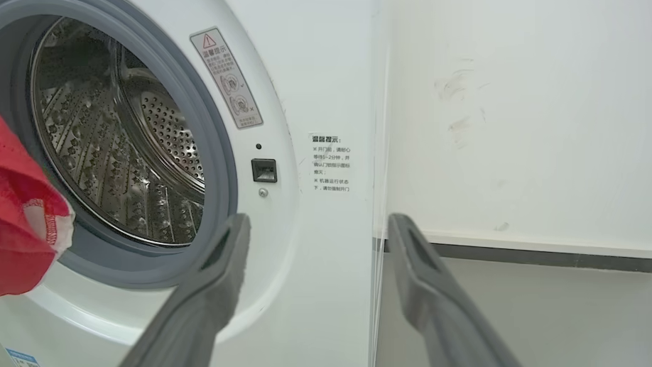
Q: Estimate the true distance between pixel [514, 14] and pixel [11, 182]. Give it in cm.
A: 84.1 cm
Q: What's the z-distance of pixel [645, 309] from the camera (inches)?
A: 29.7 in
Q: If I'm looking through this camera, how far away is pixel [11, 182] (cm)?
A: 20.7 cm
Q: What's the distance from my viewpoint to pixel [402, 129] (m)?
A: 0.861 m
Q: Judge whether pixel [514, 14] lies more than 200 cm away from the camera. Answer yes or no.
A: No
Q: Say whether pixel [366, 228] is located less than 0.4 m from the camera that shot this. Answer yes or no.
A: Yes
